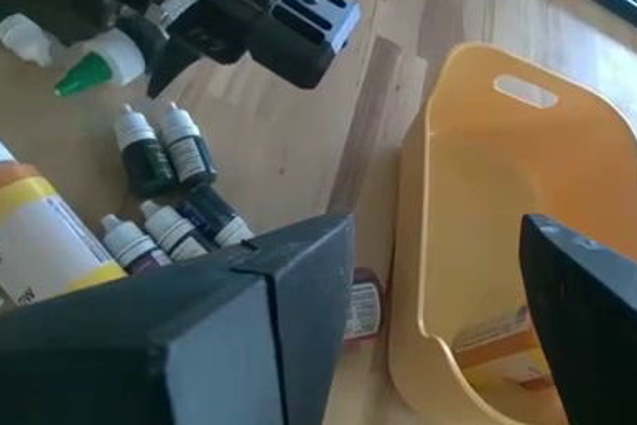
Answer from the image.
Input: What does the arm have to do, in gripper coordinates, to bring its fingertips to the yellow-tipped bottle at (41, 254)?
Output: Left by 143 mm, down by 54 mm, forward by 76 mm.
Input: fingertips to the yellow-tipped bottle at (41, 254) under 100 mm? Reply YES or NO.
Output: NO.
